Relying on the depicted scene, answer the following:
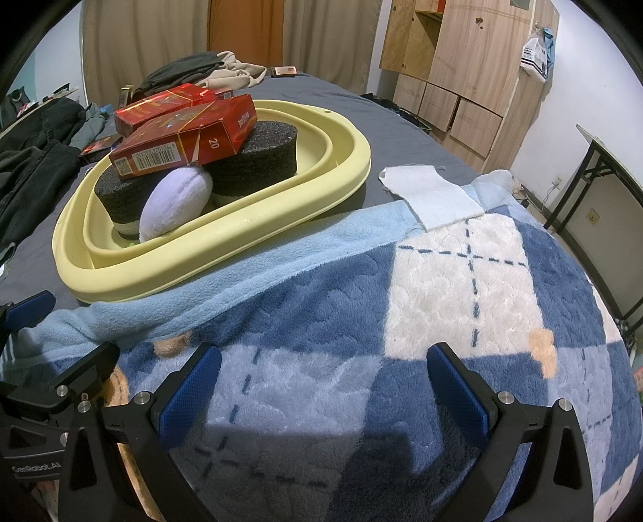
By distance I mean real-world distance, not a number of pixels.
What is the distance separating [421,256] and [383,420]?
0.083 metres

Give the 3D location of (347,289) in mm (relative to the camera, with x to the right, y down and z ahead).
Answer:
(9, 7, 111)

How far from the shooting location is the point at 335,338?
0.096 metres

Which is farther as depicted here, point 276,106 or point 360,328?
point 276,106

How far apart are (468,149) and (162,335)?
1779mm

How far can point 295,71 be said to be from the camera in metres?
0.455

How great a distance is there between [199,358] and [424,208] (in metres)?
0.150

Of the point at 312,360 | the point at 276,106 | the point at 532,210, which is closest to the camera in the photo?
the point at 312,360

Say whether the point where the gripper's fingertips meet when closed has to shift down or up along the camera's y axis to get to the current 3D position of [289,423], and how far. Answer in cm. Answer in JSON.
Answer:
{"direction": "down", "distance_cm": 1.9}

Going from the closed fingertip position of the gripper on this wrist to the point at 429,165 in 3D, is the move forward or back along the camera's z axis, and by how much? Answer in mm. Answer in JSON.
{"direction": "forward", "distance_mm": 66}

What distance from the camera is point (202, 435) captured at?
2.92 inches

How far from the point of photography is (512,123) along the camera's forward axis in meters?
0.987

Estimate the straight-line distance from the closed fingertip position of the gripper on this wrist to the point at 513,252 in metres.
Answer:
0.133

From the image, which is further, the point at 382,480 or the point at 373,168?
the point at 373,168

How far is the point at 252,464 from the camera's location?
0.070m

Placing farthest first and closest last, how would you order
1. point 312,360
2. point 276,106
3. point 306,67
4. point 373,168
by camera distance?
point 306,67 → point 276,106 → point 373,168 → point 312,360

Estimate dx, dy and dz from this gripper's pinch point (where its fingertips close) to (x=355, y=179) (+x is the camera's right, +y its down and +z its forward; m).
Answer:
(0.015, -0.089, 0.002)

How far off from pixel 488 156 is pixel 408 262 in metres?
1.601

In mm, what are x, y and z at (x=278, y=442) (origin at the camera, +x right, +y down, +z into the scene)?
(-18, 62, 76)

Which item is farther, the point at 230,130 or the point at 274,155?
the point at 274,155

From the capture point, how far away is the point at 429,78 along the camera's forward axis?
128.1 centimetres

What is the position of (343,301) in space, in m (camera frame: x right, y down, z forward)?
(0.007, 0.012, 0.107)

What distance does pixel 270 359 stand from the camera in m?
0.095

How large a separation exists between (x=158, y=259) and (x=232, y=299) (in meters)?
0.040

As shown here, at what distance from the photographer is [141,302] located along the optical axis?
9.1 centimetres

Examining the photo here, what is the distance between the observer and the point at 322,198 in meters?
0.122

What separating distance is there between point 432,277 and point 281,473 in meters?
0.109
